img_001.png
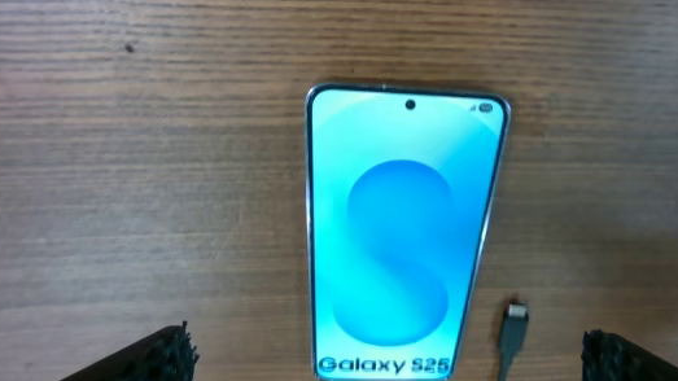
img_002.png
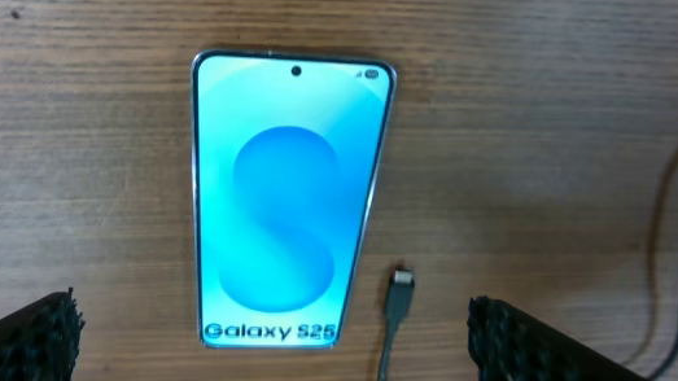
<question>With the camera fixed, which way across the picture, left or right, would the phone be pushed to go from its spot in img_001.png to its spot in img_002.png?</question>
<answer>left</answer>
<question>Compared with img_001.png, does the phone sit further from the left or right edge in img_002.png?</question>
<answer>right</answer>
